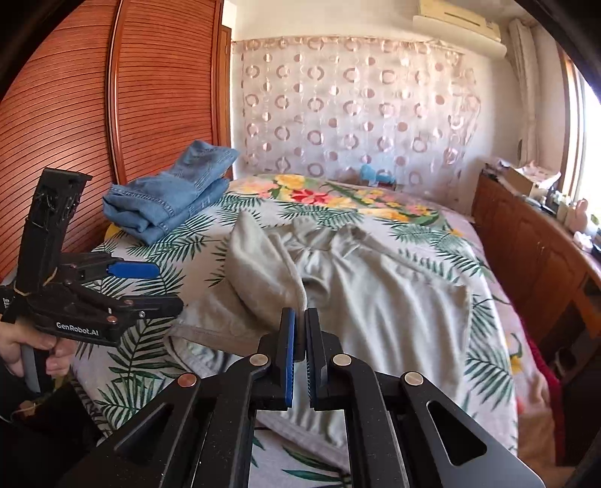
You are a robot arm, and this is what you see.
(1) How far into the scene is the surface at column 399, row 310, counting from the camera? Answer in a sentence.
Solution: It's roughly 8.9 inches from the lens.
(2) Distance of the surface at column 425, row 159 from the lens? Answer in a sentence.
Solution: The surface at column 425, row 159 sits about 64.4 inches away.
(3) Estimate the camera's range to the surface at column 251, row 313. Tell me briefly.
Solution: 7.2 inches from the camera.
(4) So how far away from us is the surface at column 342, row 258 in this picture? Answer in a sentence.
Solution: The depth is 11.0 inches.
